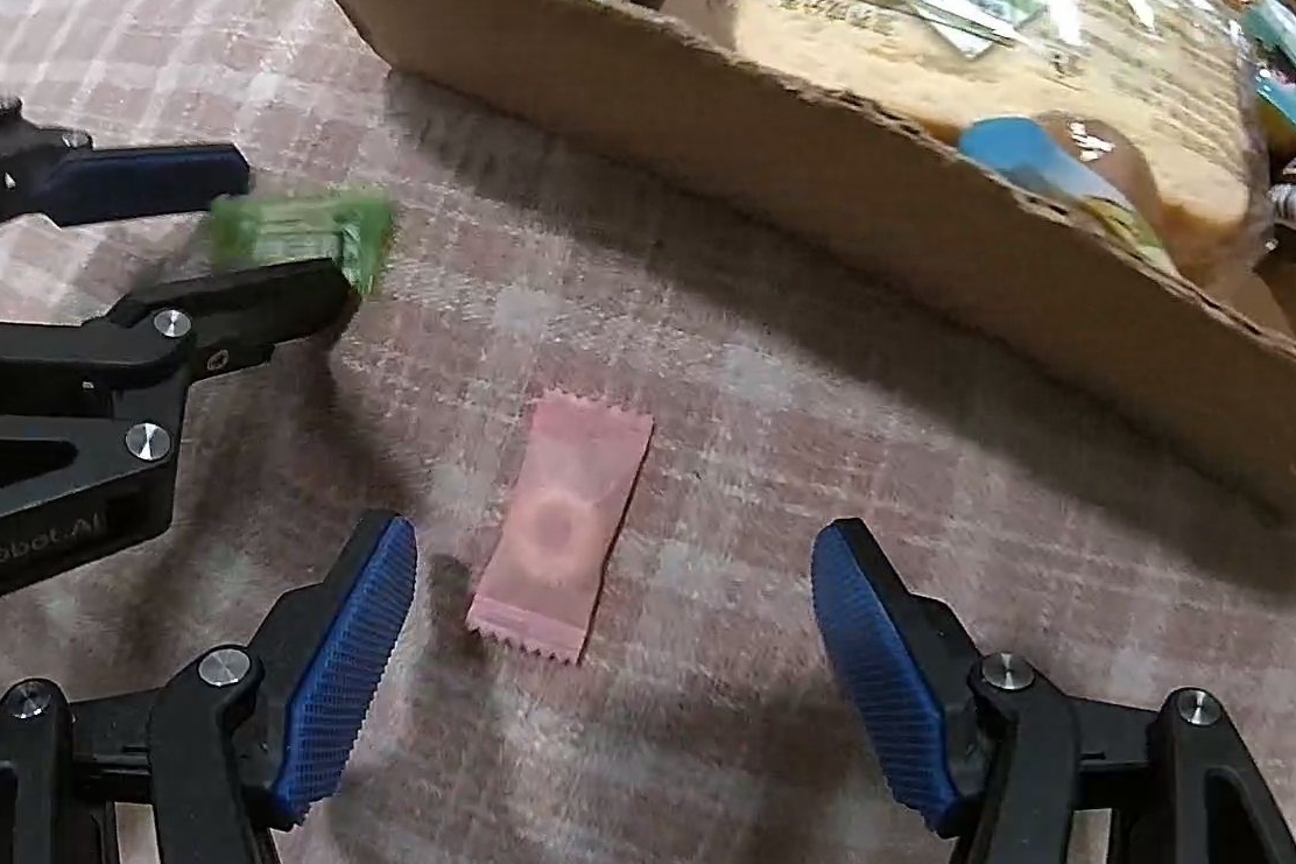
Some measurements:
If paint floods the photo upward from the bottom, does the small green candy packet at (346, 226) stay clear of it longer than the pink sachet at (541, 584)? yes
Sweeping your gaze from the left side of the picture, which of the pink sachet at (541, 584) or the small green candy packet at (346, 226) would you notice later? the pink sachet
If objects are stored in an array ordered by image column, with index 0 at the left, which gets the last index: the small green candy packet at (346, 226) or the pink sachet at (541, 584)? the pink sachet
